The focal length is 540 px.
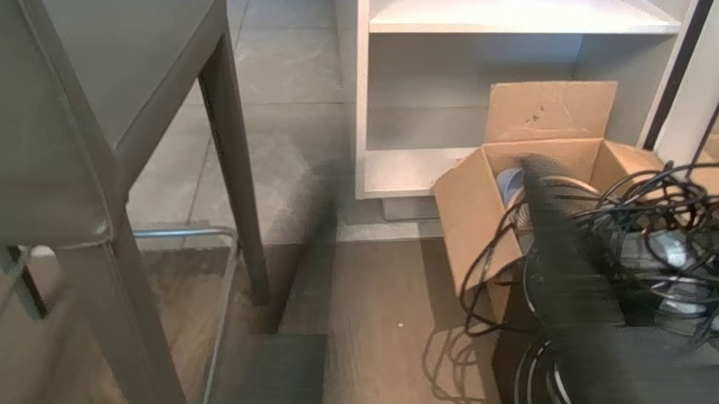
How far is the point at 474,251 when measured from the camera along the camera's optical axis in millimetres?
840

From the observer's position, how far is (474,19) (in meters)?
0.878

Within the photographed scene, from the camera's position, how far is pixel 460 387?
85.3 cm

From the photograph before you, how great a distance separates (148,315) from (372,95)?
0.966 metres

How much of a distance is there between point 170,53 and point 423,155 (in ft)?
2.397

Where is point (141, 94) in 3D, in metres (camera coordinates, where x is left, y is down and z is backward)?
(0.170, -0.084, -0.429)

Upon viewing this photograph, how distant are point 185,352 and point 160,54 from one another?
57.5cm

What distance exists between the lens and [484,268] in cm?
80.1

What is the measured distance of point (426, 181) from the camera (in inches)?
42.95

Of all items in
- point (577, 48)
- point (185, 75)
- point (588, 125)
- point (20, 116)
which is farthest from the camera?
point (577, 48)

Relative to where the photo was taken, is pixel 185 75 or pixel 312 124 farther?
pixel 312 124

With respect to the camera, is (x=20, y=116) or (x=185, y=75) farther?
(x=185, y=75)

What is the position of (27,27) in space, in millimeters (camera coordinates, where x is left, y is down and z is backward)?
(162, -85, -270)

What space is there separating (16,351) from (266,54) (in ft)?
3.895

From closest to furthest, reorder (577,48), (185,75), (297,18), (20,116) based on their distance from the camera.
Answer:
(20,116) → (185,75) → (577,48) → (297,18)

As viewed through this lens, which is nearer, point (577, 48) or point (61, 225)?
point (61, 225)

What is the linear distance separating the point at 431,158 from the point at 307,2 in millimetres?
1306

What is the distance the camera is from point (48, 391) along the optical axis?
0.857 metres

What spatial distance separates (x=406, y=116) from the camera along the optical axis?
1.291 m

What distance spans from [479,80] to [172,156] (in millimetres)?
778

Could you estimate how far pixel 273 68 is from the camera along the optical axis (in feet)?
5.647

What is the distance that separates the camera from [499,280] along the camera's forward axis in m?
0.789

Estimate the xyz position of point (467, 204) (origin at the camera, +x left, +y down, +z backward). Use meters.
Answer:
(-0.189, 0.005, -0.921)
